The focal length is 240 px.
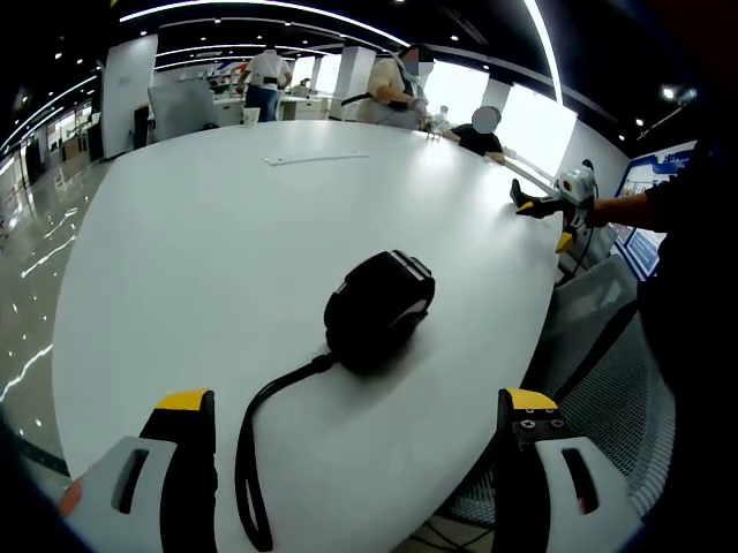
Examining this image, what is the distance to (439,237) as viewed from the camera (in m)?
0.395

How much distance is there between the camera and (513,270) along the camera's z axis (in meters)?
0.386

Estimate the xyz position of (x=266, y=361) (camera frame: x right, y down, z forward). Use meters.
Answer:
(-0.081, 0.067, 0.184)

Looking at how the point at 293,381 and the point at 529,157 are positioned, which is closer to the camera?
the point at 293,381

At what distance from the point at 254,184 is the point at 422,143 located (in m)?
1.054

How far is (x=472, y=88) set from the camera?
11.651 ft

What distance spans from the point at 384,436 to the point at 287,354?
0.343 ft

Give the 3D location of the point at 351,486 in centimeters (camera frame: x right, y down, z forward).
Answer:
(-0.9, 14.8, 12.8)

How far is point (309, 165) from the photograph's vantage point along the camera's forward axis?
521mm

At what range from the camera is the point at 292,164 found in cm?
51.4

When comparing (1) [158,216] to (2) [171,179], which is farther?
(2) [171,179]

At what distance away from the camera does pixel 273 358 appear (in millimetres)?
188

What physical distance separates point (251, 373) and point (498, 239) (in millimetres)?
505

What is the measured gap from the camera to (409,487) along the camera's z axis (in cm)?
13.3

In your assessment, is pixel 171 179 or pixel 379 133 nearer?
pixel 171 179

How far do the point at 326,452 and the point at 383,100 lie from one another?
1.650 meters

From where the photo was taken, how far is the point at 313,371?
0.604 feet

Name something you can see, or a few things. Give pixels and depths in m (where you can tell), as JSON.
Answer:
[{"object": "dark sleeve", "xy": [680, 212]}, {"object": "black tape measure", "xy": [379, 309], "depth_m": 0.150}]
